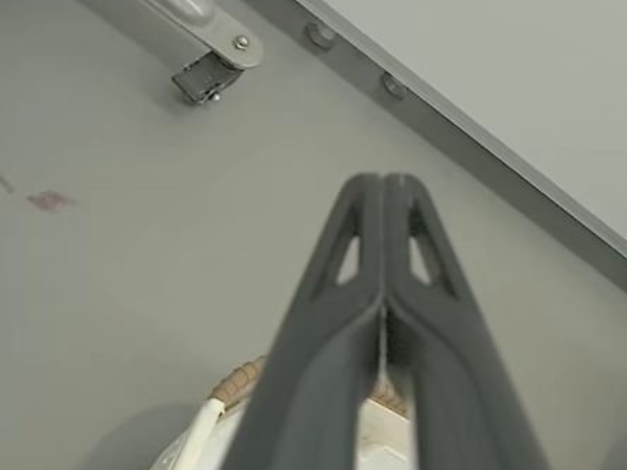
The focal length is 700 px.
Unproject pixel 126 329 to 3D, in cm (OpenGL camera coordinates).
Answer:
(-13.5, -6.8, -52.8)

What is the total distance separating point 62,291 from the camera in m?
0.52

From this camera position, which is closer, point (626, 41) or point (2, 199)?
point (2, 199)

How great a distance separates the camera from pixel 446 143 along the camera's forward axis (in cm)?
82.4

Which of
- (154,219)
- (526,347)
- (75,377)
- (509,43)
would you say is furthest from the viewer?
(526,347)

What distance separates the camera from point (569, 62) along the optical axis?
2.138 feet

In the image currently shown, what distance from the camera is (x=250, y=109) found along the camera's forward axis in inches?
26.89

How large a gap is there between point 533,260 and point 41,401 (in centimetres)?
56.0

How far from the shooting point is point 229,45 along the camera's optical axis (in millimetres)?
601

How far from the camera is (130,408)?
1.668 feet

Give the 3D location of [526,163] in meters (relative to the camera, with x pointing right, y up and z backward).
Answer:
(0.242, 0.082, -0.764)

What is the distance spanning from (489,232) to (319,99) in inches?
9.87

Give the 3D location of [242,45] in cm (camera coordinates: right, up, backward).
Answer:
(-6.2, 17.0, -61.0)

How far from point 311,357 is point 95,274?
48.7 centimetres

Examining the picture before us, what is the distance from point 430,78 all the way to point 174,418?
41.9 cm

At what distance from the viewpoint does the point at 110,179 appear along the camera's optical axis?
0.57 meters

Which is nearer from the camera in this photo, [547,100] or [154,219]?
[154,219]

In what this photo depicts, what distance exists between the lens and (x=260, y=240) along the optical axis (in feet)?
2.04

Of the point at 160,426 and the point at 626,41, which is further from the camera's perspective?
the point at 626,41

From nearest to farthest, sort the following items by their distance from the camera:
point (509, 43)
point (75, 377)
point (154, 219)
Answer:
point (75, 377) → point (154, 219) → point (509, 43)

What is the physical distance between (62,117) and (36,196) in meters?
0.08

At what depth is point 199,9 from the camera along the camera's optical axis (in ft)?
1.93

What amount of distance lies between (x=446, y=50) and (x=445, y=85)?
0.146 ft
